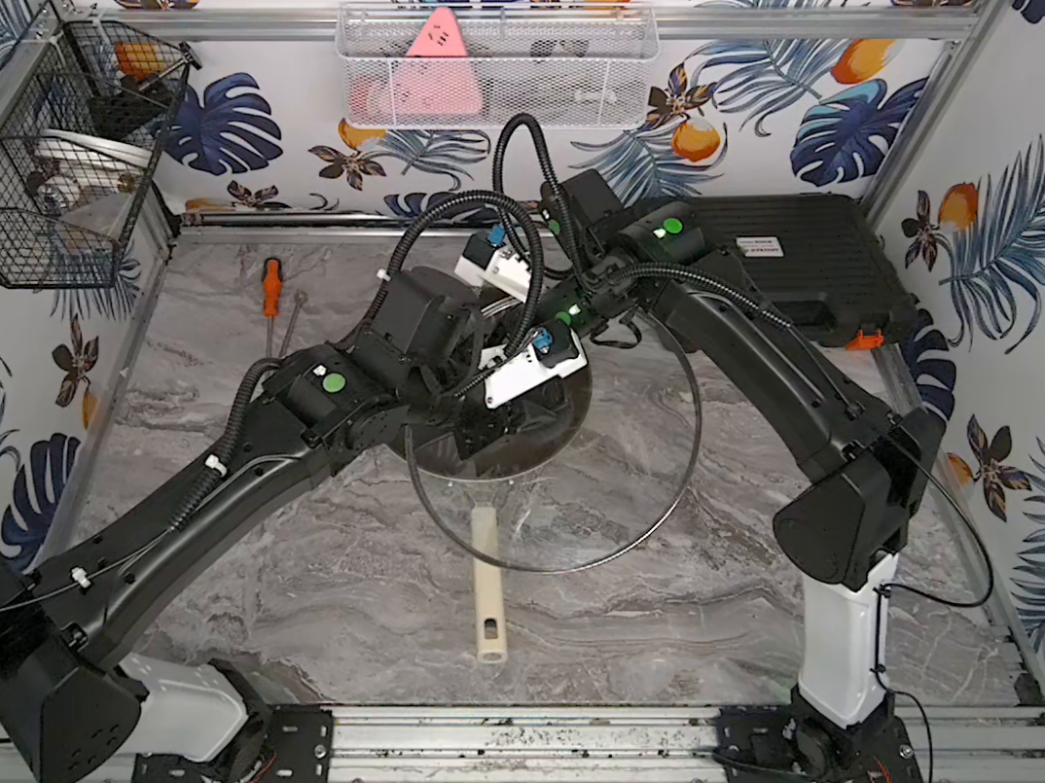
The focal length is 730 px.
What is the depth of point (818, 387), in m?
0.515
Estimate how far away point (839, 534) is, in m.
0.499
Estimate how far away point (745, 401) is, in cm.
55.1
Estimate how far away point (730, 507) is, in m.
0.938
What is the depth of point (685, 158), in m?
1.149
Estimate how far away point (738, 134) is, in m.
1.114
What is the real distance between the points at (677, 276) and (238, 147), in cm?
82.7
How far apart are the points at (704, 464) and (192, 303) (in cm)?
80.8
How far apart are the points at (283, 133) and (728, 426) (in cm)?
79.0
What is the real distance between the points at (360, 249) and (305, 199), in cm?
14.8
